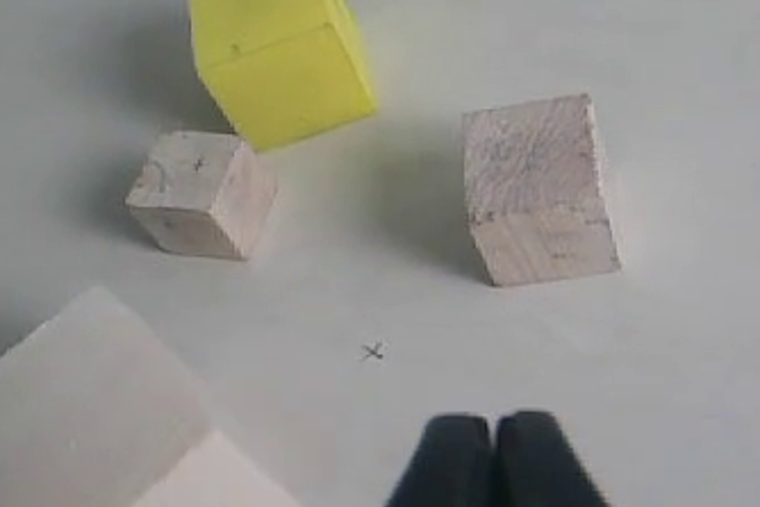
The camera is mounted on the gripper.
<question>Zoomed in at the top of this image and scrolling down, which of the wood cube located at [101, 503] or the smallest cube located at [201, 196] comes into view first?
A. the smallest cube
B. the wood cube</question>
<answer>A. the smallest cube</answer>
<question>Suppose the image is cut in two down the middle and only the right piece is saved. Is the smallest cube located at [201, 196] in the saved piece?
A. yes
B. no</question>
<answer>B. no</answer>
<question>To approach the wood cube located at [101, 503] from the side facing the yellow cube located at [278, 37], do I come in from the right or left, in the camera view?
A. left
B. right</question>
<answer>B. right</answer>
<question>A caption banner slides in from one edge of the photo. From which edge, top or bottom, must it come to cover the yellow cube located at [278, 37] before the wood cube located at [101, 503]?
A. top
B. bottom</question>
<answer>A. top</answer>
